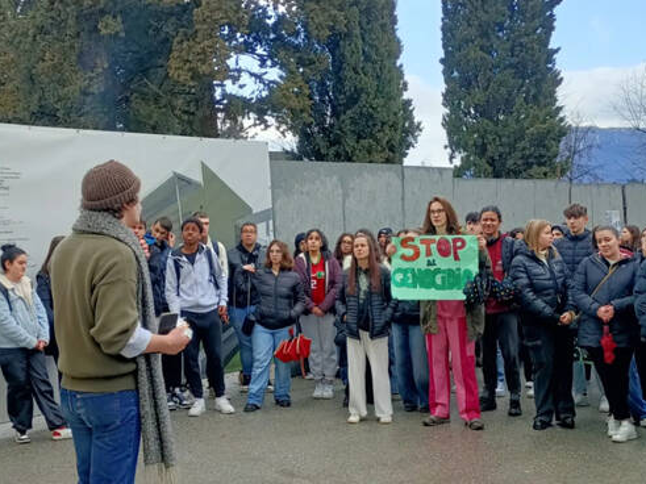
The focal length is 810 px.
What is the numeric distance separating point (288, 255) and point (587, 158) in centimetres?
3480

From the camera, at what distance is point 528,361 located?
32.0ft

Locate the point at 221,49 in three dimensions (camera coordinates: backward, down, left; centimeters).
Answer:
(-2068, -495, 260)

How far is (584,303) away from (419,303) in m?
1.82

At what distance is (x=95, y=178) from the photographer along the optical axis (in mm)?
3756

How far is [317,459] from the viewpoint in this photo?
6797 mm

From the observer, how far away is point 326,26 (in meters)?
22.3

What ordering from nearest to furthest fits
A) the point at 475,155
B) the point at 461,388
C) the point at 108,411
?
1. the point at 108,411
2. the point at 461,388
3. the point at 475,155

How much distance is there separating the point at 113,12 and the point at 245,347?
1419 cm

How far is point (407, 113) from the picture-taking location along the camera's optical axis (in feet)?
81.9

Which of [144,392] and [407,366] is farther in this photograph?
[407,366]

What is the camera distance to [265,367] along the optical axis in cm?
904

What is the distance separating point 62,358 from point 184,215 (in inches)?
251

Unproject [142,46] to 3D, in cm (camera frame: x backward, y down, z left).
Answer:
(-2245, -545, 503)

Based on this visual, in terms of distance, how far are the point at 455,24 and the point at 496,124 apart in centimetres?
396

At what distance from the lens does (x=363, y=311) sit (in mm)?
8433

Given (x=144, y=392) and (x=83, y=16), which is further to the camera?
(x=83, y=16)

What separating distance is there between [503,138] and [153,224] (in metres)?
21.1

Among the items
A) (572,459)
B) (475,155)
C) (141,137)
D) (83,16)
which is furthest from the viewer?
(475,155)

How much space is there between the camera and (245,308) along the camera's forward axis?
387 inches

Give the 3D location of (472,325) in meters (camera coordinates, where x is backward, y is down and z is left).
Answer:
(-7.84, 0.81, -1.46)

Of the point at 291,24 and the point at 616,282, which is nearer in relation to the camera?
the point at 616,282

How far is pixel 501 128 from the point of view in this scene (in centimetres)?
2866
